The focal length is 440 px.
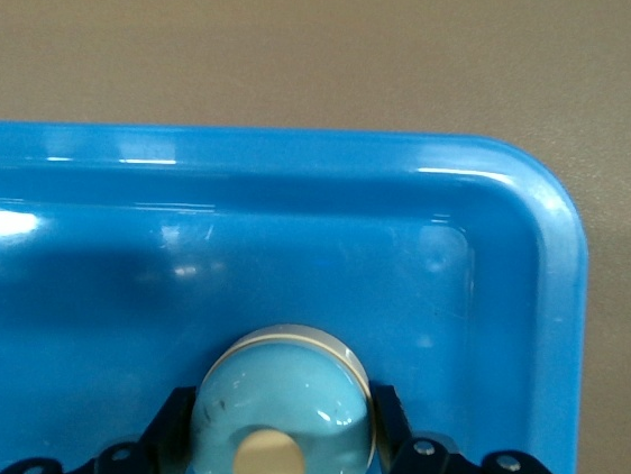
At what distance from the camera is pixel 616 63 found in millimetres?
156

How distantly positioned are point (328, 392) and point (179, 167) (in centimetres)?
8.1

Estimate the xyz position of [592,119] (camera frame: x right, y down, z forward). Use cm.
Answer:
(9.9, -4.2, 15.6)

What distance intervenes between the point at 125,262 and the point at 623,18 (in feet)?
0.659

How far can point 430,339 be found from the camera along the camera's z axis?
0.506 ft

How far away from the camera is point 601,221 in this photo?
0.511ft

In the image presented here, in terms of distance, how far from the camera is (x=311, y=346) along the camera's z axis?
0.141 meters

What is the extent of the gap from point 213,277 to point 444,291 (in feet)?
0.273

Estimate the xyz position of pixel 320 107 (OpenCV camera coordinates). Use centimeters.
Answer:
(0.2, -4.8, 16.1)

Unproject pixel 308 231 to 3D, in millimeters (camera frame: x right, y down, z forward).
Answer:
(-3, -2, 157)

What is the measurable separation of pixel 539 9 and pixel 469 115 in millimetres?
45

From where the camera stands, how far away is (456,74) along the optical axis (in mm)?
159

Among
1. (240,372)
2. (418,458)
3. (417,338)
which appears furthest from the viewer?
(417,338)

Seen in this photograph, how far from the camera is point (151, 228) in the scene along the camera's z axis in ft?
0.527

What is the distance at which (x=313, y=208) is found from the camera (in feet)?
0.500

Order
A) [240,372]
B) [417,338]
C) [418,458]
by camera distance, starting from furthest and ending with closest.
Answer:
1. [417,338]
2. [240,372]
3. [418,458]

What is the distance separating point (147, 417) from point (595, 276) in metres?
0.173

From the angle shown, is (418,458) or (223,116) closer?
(418,458)

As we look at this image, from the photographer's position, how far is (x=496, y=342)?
141mm

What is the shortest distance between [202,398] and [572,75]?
0.169 metres

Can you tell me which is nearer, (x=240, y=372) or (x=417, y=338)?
(x=240, y=372)

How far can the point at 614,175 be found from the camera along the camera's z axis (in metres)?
0.156
